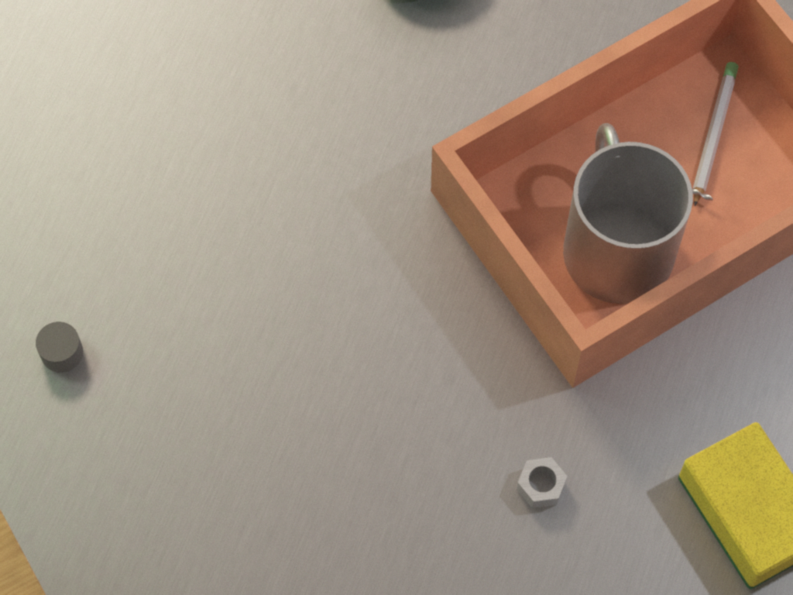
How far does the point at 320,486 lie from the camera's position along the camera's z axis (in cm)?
141.5

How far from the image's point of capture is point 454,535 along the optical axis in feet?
4.59

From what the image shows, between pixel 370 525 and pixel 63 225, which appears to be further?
pixel 63 225

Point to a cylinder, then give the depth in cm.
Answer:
[59,346], 143.8 cm

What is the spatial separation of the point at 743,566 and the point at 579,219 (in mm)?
278

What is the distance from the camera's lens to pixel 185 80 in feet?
5.11

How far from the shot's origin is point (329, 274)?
4.875 ft

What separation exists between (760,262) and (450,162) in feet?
0.82

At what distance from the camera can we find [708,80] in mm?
1553

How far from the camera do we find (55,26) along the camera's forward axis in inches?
62.14

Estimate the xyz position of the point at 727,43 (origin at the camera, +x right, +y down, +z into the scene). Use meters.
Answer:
(0.274, -0.210, 1.566)

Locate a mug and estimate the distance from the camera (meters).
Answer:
[627,212], 1.499 meters

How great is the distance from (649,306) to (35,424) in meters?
0.47

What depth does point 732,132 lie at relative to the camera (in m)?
1.53

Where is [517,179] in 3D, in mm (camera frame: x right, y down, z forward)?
(97, -94, 1516)

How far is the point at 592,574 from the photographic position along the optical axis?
54.63 inches

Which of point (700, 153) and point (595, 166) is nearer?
point (595, 166)

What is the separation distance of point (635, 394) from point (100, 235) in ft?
1.44
